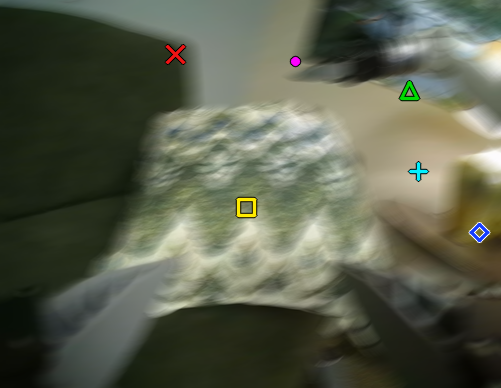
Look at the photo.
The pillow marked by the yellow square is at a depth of 29.6 cm.
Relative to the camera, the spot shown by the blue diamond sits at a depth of 75.4 cm.
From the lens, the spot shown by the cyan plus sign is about 127.3 cm away.
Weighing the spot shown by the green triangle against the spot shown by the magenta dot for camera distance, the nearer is the spot shown by the green triangle.
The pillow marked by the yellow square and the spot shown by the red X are 65.3 cm apart.
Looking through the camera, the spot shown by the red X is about 71.0 cm away.
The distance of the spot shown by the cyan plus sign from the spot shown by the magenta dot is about 102.1 cm.
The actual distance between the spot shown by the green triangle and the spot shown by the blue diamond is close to 86.7 cm.
